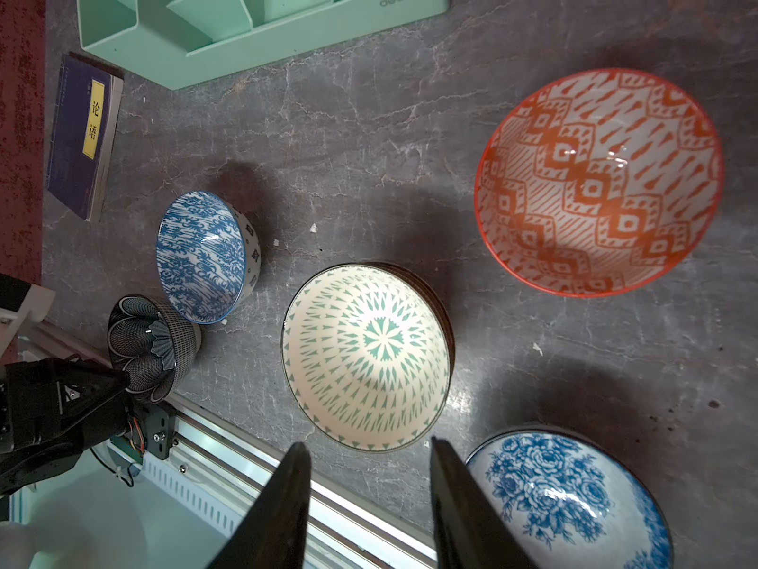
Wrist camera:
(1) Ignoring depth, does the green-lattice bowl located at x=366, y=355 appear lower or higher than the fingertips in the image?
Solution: Higher.
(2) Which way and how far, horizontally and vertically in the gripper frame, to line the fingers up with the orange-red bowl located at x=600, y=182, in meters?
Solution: 0.157 m to the right, 0.046 m up.
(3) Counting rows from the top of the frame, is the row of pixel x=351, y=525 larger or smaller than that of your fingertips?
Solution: Larger.
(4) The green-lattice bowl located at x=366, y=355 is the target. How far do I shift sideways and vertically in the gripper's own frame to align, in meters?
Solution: 0.001 m to the left, 0.078 m down.
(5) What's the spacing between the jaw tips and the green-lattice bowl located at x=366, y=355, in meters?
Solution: 0.161 m.
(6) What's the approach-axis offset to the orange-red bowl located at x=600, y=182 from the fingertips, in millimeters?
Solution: 157 mm.
